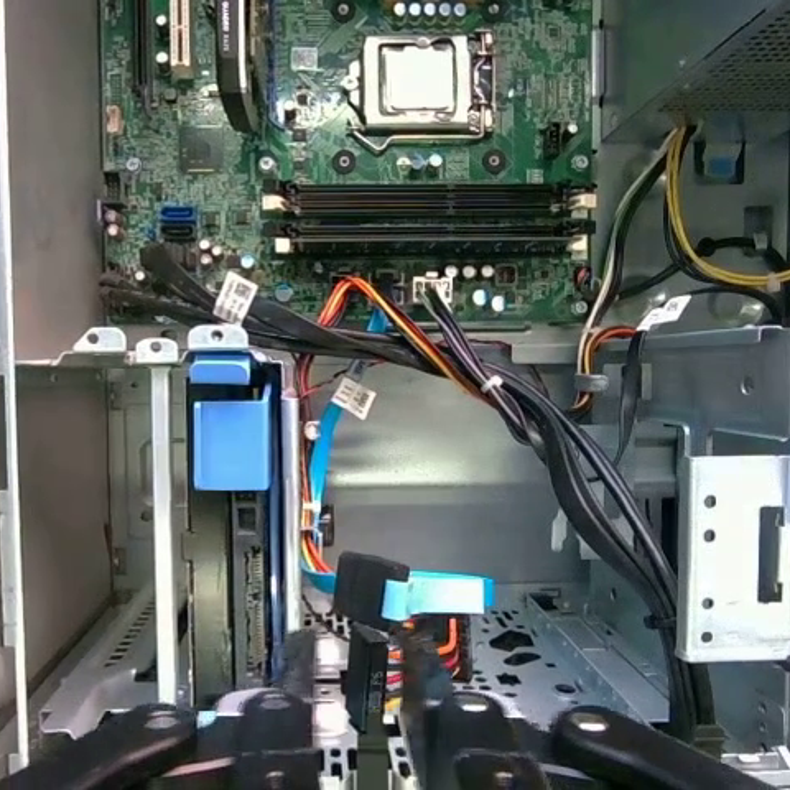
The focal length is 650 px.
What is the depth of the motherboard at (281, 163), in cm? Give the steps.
Physical size ≈ 24.3 cm
Edge pixels: (104, 163), (591, 163)
Size in the image = 591 − 104 = 487 px
Depth = focal length × physical size ÷ size in the image = 650 × 24.3 ÷ 487 = 32.4 cm
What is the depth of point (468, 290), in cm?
32.7
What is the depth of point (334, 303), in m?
0.288
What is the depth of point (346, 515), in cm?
35.0
